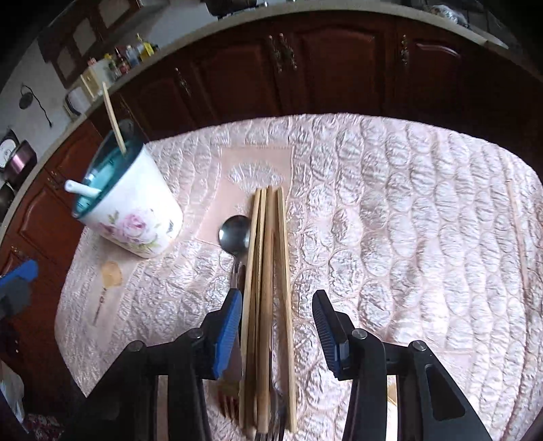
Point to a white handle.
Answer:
(81, 189)

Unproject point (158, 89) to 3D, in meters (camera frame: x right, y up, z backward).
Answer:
(-0.519, 0.666, -0.641)

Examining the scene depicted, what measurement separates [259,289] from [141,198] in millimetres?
149

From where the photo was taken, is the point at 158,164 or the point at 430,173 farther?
the point at 158,164

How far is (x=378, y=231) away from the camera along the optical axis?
18.1cm

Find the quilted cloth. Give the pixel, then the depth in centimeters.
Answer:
(407, 210), 17.8 centimeters

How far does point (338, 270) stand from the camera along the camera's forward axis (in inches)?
6.77

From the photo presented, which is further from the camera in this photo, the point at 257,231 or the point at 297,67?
the point at 297,67

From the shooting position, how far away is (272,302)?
0.551 feet

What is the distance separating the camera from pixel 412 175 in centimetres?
17.9

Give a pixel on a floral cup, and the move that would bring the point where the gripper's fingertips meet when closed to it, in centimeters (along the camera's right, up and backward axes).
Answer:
(135,210), offset (-14.3, 6.6, -4.8)

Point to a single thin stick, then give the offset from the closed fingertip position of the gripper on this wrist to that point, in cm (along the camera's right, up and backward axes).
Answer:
[285,271], offset (0.8, 0.8, -5.2)

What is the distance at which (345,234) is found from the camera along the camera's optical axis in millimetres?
188

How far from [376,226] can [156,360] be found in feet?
0.652

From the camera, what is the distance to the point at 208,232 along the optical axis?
230mm

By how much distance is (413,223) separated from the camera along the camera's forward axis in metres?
0.172

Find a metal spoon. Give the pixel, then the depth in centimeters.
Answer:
(234, 235), 21.3 centimeters

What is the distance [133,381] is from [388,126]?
0.289 metres

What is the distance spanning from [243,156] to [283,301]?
182 millimetres

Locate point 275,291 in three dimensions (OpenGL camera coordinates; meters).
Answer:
(0.001, -0.044, -0.175)

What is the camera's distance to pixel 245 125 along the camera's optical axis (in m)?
0.247

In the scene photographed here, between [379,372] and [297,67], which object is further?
[297,67]
